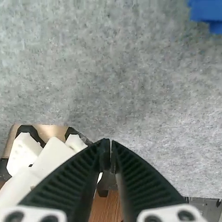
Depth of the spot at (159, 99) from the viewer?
Approximately 18.9 cm.
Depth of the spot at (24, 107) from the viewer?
Approximately 21.7 cm.
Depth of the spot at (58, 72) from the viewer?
Approximately 19.0 cm.
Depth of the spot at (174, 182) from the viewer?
Approximately 24.0 cm.
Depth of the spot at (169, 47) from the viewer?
Approximately 16.4 cm.
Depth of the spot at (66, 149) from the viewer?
Approximately 20.4 cm.
